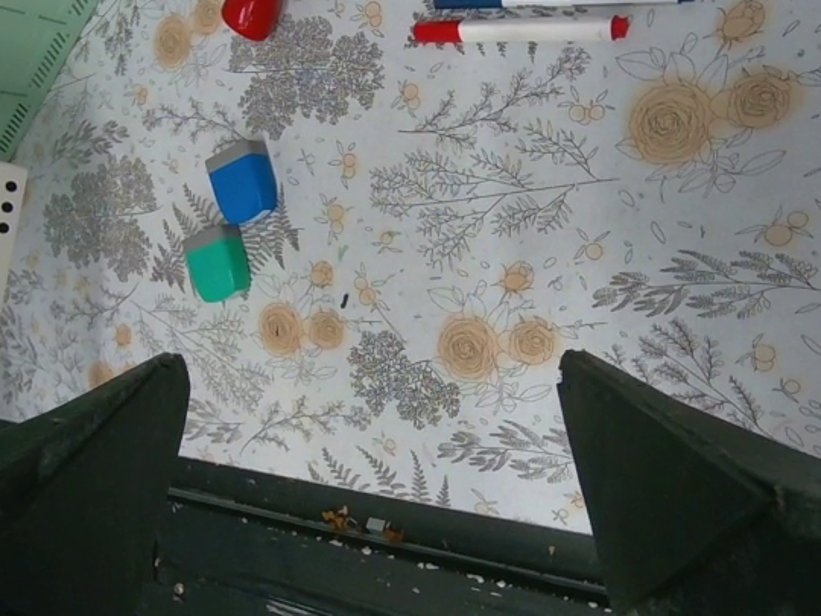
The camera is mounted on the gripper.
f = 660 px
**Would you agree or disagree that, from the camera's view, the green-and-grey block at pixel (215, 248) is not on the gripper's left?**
Disagree

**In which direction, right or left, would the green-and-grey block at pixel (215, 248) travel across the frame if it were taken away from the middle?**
Left

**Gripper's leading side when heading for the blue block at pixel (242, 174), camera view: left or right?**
Left

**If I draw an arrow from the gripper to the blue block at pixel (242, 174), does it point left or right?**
Left

